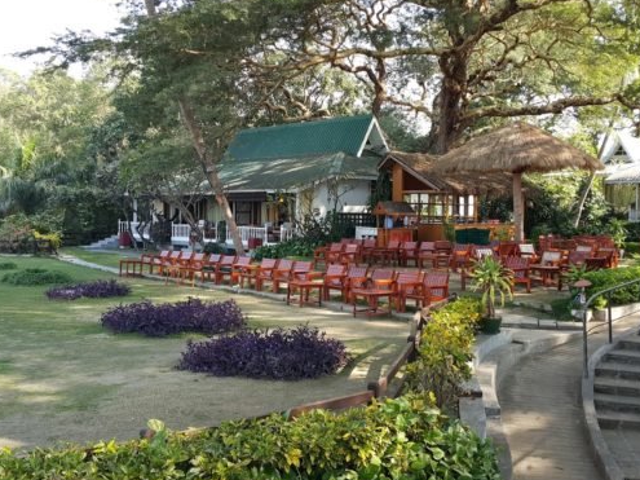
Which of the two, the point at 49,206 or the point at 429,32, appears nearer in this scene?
the point at 429,32

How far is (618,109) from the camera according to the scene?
1139 inches

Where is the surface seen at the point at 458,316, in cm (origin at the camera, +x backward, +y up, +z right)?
(-875, -94, 171)

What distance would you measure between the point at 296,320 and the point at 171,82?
29.6ft

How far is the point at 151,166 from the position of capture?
2601 centimetres

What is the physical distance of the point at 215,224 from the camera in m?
36.6

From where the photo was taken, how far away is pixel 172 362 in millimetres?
10430

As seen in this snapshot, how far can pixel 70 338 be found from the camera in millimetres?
12466

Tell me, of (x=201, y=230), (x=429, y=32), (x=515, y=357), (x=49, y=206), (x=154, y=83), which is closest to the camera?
(x=515, y=357)

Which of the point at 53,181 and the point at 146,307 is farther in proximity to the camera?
the point at 53,181

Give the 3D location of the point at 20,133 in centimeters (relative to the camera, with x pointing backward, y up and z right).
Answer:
(-5881, 845, -2382)

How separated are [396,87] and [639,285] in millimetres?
26490

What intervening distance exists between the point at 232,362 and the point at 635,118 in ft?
99.5

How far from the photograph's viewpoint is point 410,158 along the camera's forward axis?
2619 centimetres

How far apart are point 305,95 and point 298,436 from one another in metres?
37.4

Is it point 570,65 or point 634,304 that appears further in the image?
point 570,65

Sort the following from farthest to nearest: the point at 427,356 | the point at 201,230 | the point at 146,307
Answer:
the point at 201,230 > the point at 146,307 > the point at 427,356

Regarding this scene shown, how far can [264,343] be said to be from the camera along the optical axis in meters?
9.90

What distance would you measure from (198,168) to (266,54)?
715 centimetres

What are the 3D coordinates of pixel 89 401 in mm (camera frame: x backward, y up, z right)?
(-8311, -1832, -2599)

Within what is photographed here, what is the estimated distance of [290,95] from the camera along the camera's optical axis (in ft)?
122

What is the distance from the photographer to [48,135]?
176ft

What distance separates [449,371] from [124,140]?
34.8 meters
